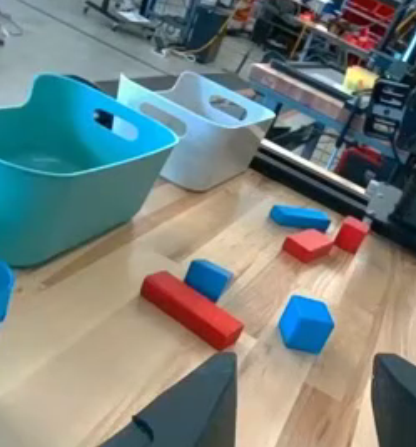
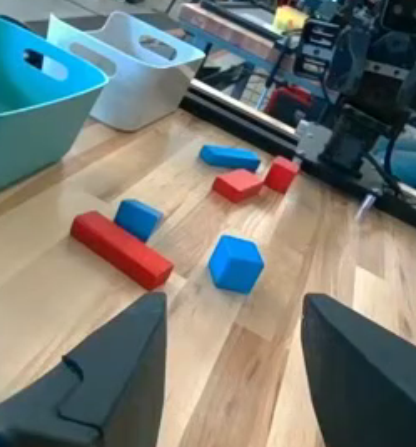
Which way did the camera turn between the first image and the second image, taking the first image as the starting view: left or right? Right.
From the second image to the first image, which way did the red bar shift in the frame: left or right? Right.
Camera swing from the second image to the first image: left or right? Left.
